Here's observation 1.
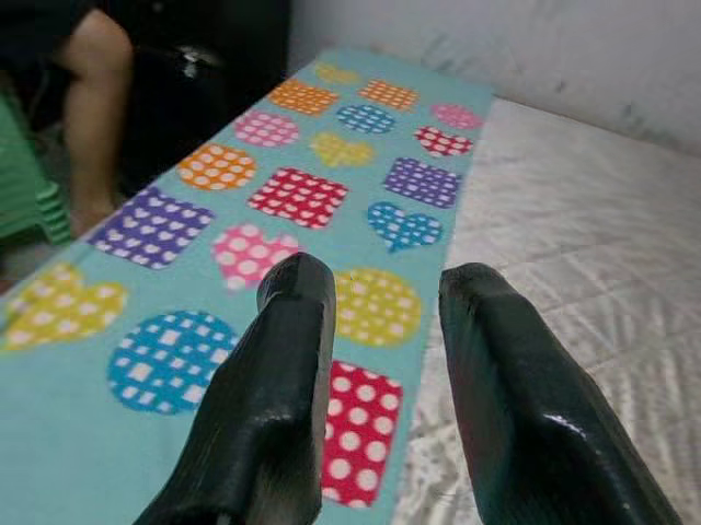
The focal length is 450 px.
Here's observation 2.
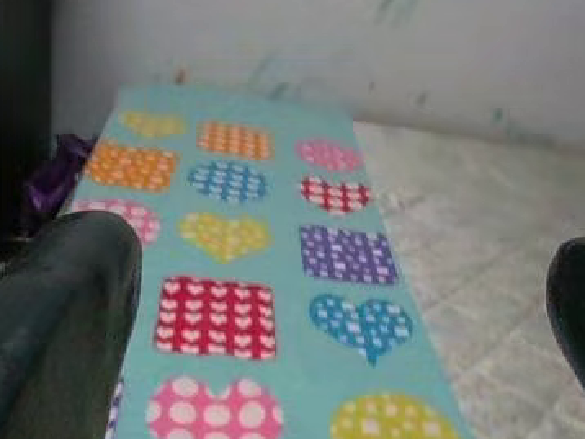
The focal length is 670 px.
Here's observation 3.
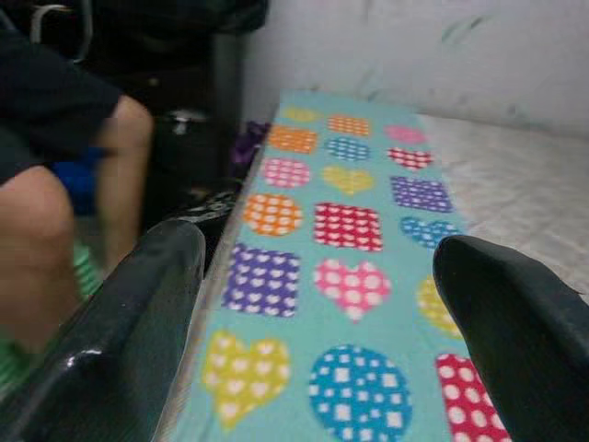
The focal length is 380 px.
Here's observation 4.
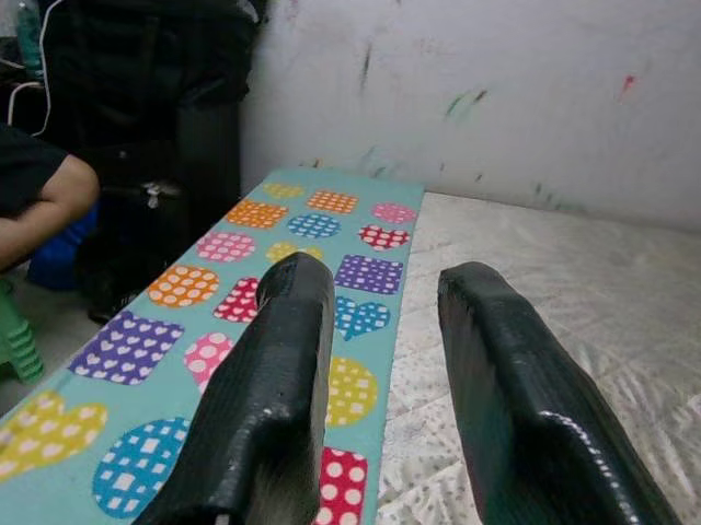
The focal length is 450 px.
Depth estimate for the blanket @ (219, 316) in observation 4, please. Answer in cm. Maybe 77.0 centimetres.
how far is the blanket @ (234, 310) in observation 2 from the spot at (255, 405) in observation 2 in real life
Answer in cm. I'd say 14.6 centimetres.
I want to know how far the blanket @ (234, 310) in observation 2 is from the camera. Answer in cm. About 76.9 centimetres.
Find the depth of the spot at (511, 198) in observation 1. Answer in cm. Approximately 84.9 centimetres.
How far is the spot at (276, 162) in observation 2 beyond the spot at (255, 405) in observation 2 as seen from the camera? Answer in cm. The gap is 48.5 centimetres.
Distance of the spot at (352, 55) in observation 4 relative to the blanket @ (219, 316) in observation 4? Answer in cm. Roughly 90.1 centimetres.
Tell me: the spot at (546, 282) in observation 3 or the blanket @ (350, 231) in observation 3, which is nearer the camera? The closer one is the spot at (546, 282) in observation 3.
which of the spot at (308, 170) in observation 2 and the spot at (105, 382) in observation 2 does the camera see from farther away The spot at (308, 170) in observation 2 is the more distant one.
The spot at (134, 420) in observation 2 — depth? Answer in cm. I'd say 60.6 centimetres.
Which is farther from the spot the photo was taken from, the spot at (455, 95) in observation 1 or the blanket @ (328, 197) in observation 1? The spot at (455, 95) in observation 1 is the farther one.
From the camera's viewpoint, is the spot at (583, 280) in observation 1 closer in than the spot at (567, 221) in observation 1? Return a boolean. True
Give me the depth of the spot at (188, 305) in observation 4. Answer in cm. Its depth is about 78.8 centimetres.
